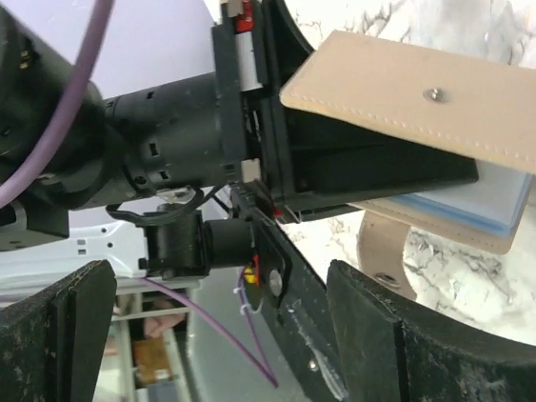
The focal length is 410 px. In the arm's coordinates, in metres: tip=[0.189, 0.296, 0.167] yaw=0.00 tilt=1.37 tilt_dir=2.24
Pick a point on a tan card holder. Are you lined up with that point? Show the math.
Tan card holder: at (505, 114)
Where the gripper would land if lowered vertically: (529, 254)
Gap right in the picture ≈ 0.032 m (measured in the arm's xy plane; from this camera angle, the point appears left of the landing spot)
Gap up in the picture ≈ 0.055 m
Picture right, in the arm's axes = (cos(yaw), sin(yaw)) = (cos(0.00), sin(0.00)) = (1.000, 0.000)
Picture up, in the arm's axes = (-sin(yaw), cos(yaw)) = (0.000, 1.000)
Move = gap right · picture right + gap up · picture up = 0.032 · (1.000, 0.000) + 0.055 · (0.000, 1.000) = (0.032, 0.055) m
New position = tip + move = (0.189, 0.296) + (0.032, 0.055) = (0.221, 0.351) m
Distance to move = √(0.032² + 0.055²) = 0.064 m
Lined up (within 0.02 m)? 0.064 ≥ 0.02, so no
